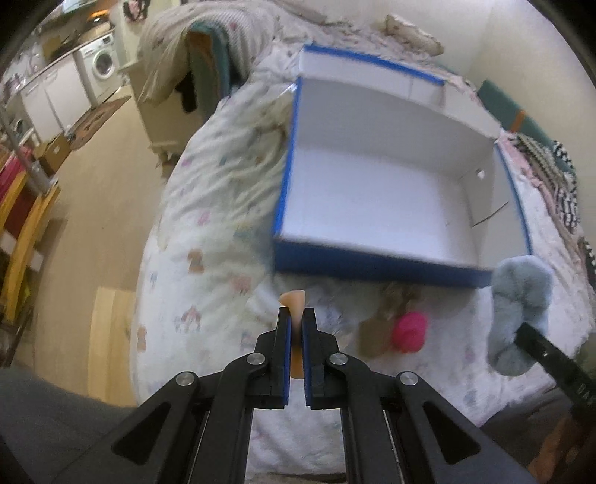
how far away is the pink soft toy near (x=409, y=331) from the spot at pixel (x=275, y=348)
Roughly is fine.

Best guess: 20 centimetres.

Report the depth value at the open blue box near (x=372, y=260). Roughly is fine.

Close to 18 centimetres.

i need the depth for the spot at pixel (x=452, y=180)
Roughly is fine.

I'd estimate 34 centimetres.

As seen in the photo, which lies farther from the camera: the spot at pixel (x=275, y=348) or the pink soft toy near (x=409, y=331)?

The pink soft toy near (x=409, y=331).

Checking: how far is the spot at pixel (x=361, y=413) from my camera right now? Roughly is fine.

Roughly 5 centimetres.

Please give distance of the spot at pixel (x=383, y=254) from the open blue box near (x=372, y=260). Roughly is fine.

Approximately 2 centimetres.

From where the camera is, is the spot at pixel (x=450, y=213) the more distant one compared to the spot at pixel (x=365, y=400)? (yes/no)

Yes.

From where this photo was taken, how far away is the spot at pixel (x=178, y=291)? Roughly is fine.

Approximately 24 centimetres.

